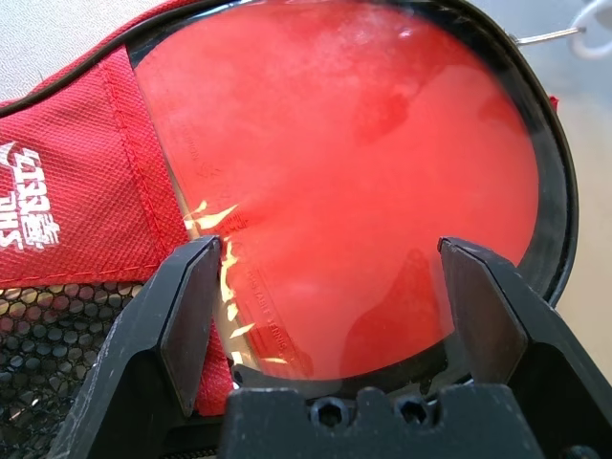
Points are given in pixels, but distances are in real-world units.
(1) Point (201, 50) to point (301, 39), how far?
Solution: My estimate is 1.6 inches.
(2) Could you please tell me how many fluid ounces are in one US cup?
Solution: Eight fluid ounces
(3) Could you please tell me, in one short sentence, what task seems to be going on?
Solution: The gripper seems to be reaching towards or handling a bag-like item with a clear panel.
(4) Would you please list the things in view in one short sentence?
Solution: There is a red fabric item with white lettering, a clear panel with black edging, black mesh, and dark gripper jaws.
(5) Does the spot at (86, 202) sit beyond the 2 inches mark from the camera? Write 1 for yes and 0 for no.
Solution: 1
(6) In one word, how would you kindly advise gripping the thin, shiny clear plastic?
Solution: Gently
(7) Please compute the straight-line distance between the spot at (86, 202) and point (507, 57).
Solution: It's about 7.3 inches.
